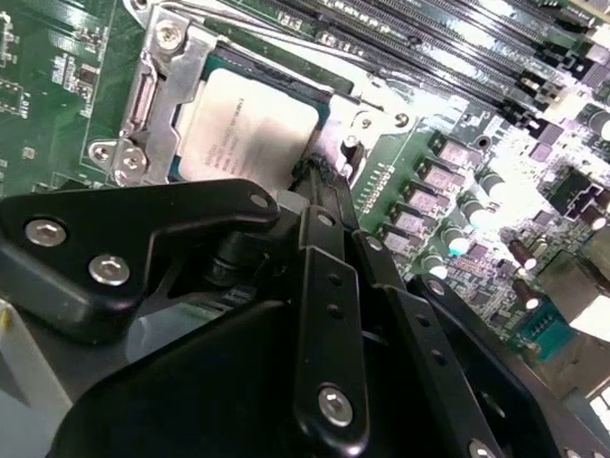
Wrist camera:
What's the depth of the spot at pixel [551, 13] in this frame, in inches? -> 5.4 inches
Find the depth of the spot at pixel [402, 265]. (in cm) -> 19.2 centimetres
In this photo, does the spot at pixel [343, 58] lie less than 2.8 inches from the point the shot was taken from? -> no
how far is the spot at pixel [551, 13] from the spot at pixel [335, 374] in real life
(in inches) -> 5.2 inches
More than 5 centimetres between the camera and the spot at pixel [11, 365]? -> yes
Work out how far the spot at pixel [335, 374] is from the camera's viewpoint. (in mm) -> 70 millimetres
